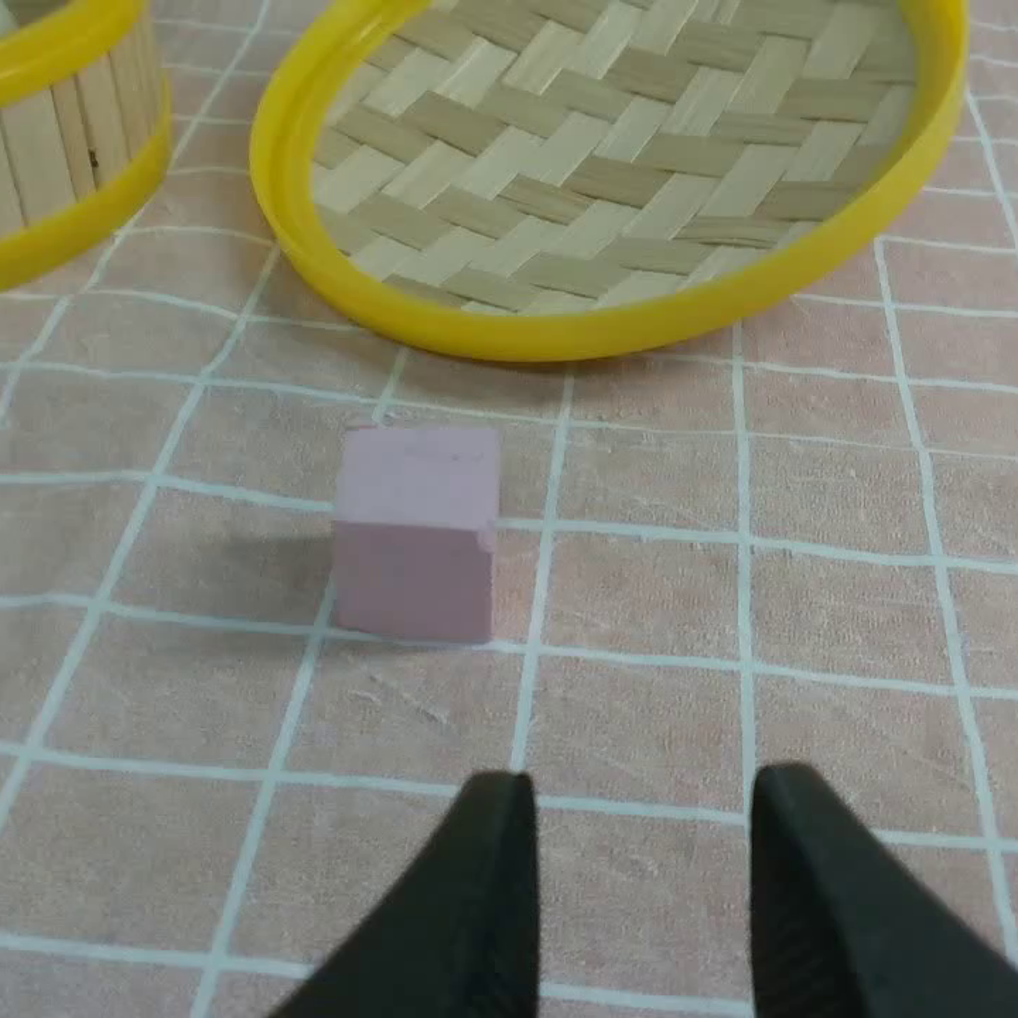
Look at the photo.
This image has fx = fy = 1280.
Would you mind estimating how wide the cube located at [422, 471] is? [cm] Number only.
3.3
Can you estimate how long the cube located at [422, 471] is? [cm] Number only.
4.7
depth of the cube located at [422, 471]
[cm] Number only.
27.3
